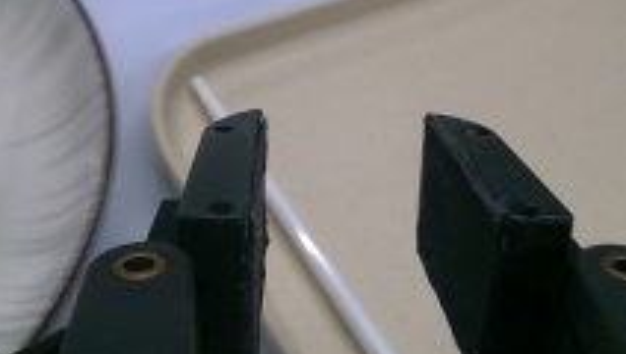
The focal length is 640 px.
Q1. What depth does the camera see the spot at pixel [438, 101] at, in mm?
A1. 217 millimeters.

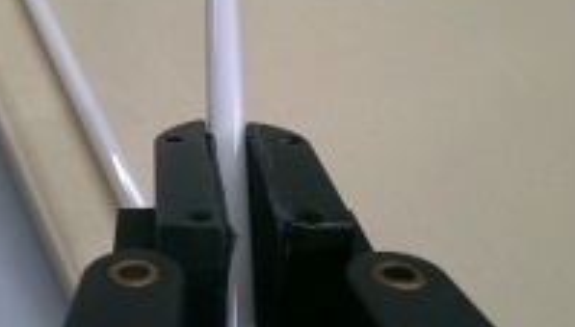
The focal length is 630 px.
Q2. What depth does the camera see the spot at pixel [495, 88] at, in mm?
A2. 245 millimeters.

